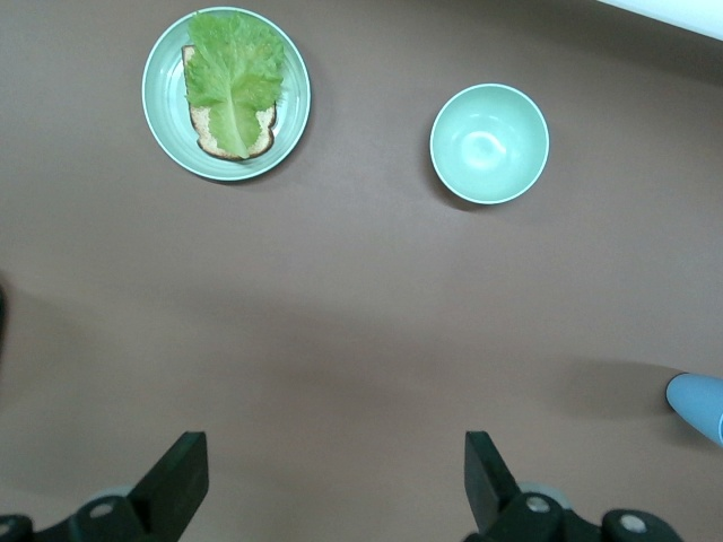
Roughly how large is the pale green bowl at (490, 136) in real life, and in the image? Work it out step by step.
True size: about 13.4 cm
Opposite edges: (489, 84), (489, 203)
Apparent size = 203 - 84 = 119 px
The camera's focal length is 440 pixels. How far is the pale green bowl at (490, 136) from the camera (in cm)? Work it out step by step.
Distance from the camera = focal length * true size / apparent size = 440 * 13.4 / 119 = 49.5 cm
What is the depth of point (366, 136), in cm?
54.0
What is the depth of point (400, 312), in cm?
56.2
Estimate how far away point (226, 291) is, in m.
0.558
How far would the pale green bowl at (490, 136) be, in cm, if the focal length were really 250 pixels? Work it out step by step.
Distance from the camera = focal length * true size / apparent size = 250 * 13.4 / 119 = 28.2 cm
